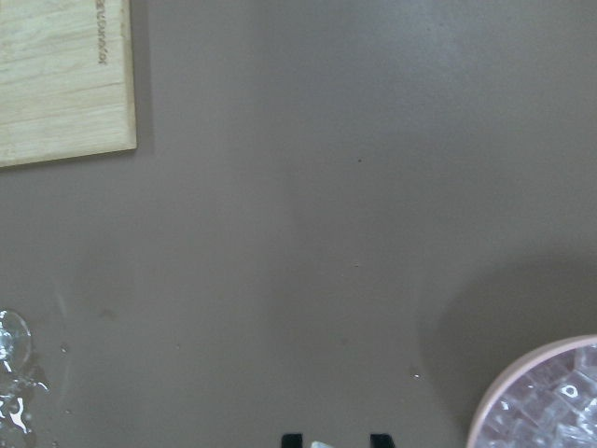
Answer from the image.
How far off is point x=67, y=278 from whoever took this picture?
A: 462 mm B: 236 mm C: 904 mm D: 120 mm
A: 462 mm
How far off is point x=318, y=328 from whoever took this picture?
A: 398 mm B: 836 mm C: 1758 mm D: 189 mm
A: 398 mm
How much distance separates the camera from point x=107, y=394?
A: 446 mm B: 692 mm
A: 446 mm
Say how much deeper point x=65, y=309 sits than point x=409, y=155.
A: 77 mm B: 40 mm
A: 77 mm
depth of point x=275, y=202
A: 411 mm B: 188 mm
A: 411 mm
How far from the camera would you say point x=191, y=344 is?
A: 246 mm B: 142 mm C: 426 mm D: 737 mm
C: 426 mm
